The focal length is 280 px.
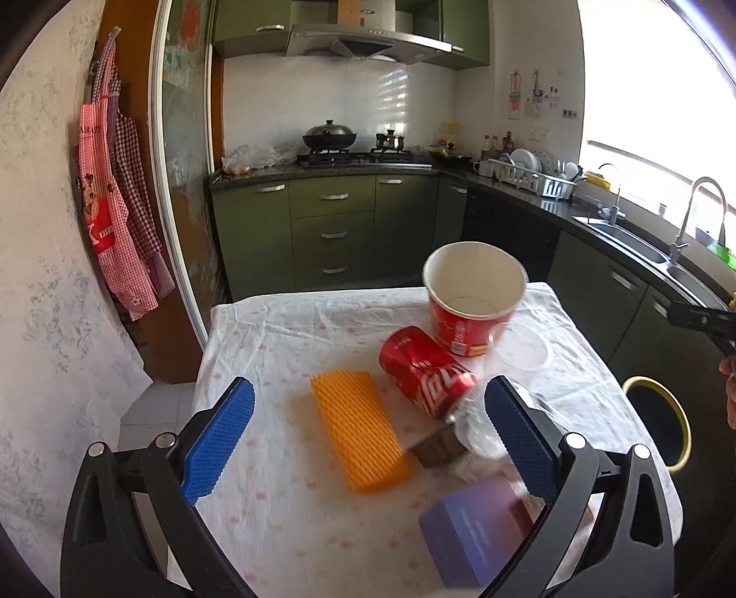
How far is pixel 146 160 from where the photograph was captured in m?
0.591

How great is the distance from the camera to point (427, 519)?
0.172m

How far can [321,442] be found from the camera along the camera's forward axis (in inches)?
10.31

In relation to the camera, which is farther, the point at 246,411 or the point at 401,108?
the point at 401,108

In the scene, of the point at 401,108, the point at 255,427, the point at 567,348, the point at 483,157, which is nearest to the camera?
the point at 255,427

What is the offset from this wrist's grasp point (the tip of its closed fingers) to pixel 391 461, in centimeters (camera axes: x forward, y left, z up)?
(9.3, -2.4, -10.6)

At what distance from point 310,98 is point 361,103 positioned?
352mm

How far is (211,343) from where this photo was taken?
356mm

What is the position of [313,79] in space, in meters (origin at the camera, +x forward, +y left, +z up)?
(1.405, 0.342, 1.465)

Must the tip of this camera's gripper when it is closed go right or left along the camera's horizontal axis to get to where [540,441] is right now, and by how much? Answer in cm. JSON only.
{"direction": "right", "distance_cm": 5.3}

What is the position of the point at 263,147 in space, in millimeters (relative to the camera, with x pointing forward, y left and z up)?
(1439, 612, 938)

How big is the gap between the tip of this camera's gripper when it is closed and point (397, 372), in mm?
179

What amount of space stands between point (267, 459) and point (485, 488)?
20.2cm

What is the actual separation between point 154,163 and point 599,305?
1480 millimetres

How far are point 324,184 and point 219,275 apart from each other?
735mm

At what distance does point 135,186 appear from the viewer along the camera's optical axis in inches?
24.43

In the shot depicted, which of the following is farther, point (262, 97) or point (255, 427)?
point (262, 97)

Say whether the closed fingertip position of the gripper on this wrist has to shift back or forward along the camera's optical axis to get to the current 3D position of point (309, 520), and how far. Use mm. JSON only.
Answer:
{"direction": "forward", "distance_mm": 61}

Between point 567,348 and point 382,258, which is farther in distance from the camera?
point 382,258

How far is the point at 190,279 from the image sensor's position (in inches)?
36.66

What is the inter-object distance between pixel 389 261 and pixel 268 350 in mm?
1431

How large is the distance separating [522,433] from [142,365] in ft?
3.980

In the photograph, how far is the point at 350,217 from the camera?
150.0 centimetres

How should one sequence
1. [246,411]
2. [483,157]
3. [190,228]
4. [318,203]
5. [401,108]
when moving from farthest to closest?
[401,108] > [483,157] > [318,203] > [190,228] > [246,411]

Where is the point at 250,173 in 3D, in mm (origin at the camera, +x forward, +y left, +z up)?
(1319, 616, 697)

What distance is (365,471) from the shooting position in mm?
214

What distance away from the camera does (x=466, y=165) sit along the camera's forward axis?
5.294 feet
